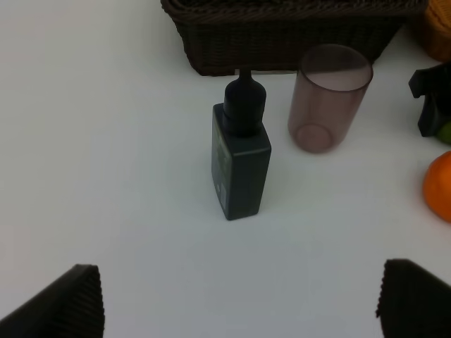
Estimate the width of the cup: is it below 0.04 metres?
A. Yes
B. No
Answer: B
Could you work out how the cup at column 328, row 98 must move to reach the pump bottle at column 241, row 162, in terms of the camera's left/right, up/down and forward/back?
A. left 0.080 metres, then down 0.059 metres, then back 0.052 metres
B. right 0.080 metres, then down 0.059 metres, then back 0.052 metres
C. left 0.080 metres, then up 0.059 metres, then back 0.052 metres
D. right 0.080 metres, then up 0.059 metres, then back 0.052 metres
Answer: A
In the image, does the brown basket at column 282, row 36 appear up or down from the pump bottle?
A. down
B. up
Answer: B
